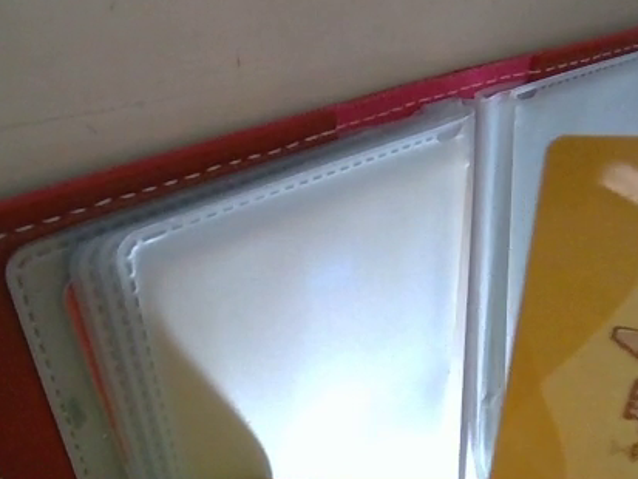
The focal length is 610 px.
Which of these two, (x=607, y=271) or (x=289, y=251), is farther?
(x=607, y=271)

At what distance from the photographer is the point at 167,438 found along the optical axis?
7.4cm

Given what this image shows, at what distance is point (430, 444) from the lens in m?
0.11

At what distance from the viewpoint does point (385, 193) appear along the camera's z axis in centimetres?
8.3

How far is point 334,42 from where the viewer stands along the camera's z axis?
85mm

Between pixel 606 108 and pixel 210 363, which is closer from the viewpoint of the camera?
pixel 210 363

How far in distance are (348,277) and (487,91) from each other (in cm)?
4.0

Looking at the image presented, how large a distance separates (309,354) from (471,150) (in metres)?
0.04

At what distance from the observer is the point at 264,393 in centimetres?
8.2

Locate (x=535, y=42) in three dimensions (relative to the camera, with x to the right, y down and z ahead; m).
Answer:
(0.037, -0.034, 0.110)

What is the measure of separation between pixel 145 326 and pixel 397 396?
0.162 feet

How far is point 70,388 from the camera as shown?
0.221 feet

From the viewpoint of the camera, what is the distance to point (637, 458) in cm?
10.8

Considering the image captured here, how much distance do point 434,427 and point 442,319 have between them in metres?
0.03

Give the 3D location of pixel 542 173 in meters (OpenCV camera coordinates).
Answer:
(0.035, -0.010, 0.099)

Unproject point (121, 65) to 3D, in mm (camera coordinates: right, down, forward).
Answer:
(-22, -19, 68)

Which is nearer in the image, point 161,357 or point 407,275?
point 161,357

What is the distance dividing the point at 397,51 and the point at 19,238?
0.193 ft

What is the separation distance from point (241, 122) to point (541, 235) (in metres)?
0.05

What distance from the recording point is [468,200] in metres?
0.10

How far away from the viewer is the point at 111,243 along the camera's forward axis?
0.06 metres

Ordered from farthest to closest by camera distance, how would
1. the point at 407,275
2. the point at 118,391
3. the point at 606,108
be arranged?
the point at 606,108 → the point at 407,275 → the point at 118,391

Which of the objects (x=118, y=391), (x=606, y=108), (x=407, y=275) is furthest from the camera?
(x=606, y=108)
